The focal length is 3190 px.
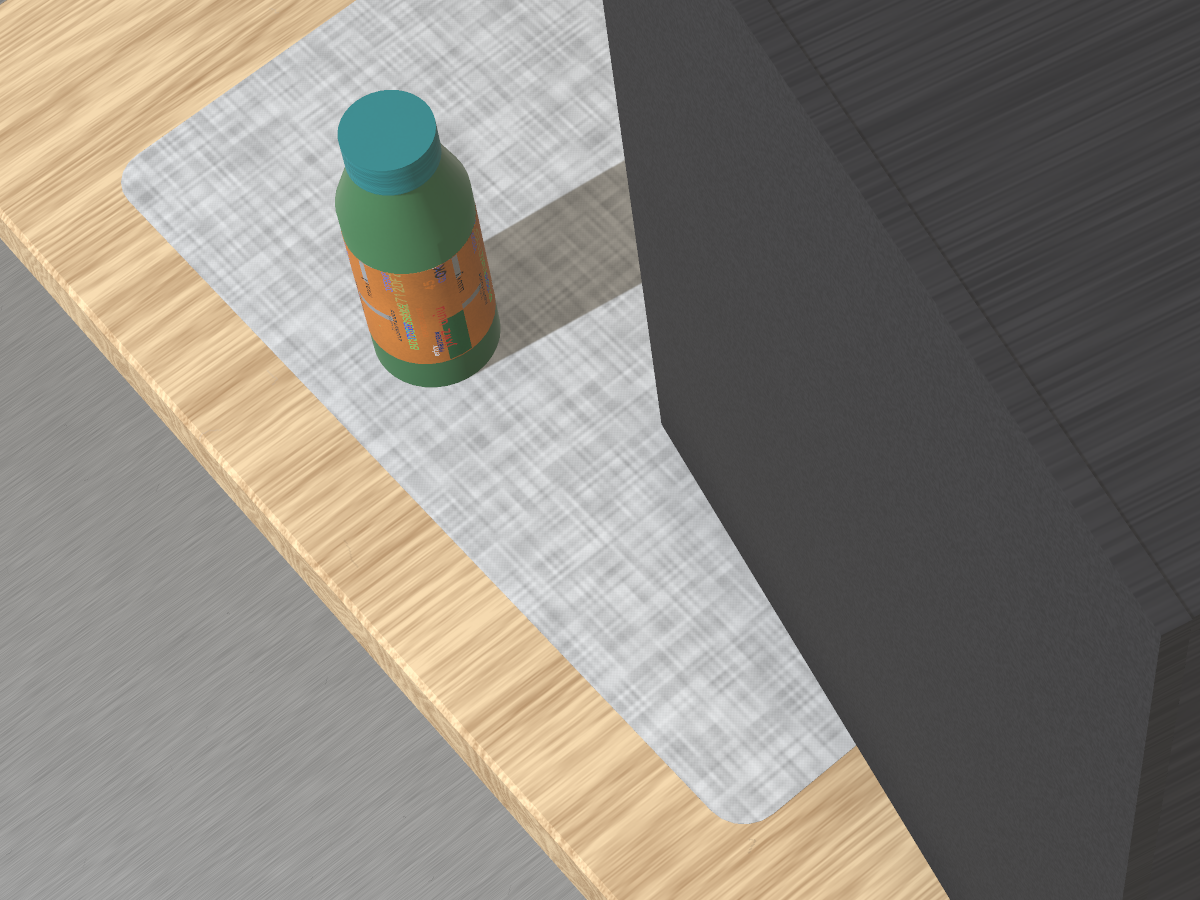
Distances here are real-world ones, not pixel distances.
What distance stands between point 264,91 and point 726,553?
0.812ft

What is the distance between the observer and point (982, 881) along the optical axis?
89.3 cm

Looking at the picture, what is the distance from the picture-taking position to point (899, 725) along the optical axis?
0.903 meters

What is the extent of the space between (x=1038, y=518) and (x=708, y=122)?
164 mm

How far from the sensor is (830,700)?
0.979 metres

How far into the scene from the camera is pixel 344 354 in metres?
1.060

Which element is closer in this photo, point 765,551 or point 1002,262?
point 1002,262

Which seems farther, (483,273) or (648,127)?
(483,273)

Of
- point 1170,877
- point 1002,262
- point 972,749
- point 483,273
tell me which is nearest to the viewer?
point 1002,262

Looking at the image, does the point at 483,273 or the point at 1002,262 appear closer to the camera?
the point at 1002,262

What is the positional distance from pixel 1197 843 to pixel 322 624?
1161mm

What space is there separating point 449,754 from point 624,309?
96.9 cm

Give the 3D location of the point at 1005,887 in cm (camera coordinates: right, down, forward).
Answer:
(11.1, 11.9, 86.9)

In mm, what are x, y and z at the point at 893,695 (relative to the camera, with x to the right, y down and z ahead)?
(82, 69, 892)

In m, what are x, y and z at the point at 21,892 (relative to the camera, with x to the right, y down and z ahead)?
(-0.358, 0.274, 1.971)

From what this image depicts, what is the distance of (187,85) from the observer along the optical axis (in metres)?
1.121

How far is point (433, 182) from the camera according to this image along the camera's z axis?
3.185 feet

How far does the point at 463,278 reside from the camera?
3.300 ft

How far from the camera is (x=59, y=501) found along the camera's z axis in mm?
2109

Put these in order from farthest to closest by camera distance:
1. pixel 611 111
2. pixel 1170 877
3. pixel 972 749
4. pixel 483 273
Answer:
pixel 611 111
pixel 483 273
pixel 1170 877
pixel 972 749

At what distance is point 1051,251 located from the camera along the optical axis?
0.684 m

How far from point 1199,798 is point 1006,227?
0.313m

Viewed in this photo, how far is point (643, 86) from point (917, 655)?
16.7 cm
